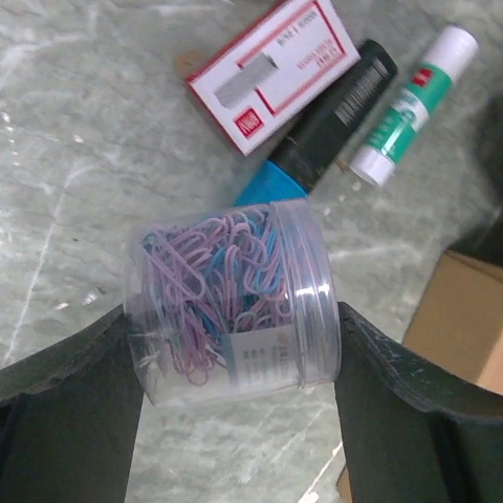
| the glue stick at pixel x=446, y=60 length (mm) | 84 |
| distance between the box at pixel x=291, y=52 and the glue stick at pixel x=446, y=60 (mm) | 80 |
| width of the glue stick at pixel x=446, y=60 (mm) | 18 |
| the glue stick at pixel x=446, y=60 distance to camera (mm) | 213 |
